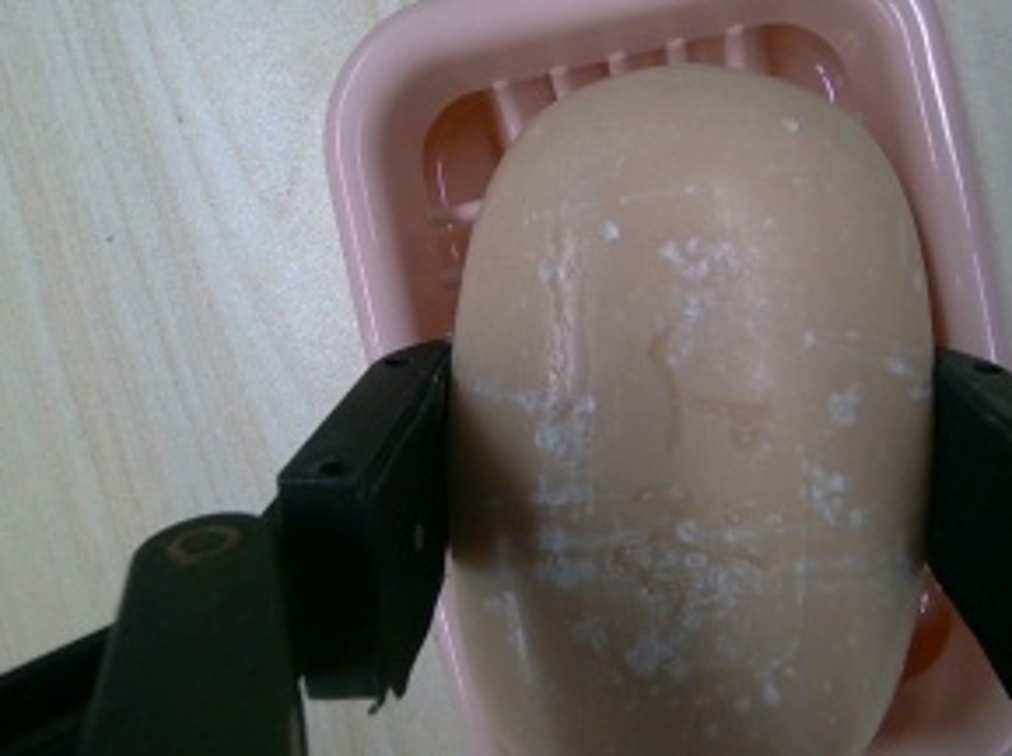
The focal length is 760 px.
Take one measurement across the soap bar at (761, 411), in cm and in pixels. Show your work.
Real size ≈ 4.7 cm
Endpoints: (453, 411), (929, 411)
Size in the image = 929 - 453 = 476 px
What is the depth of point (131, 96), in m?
0.13
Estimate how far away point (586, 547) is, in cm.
6.9
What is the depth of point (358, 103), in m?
0.10
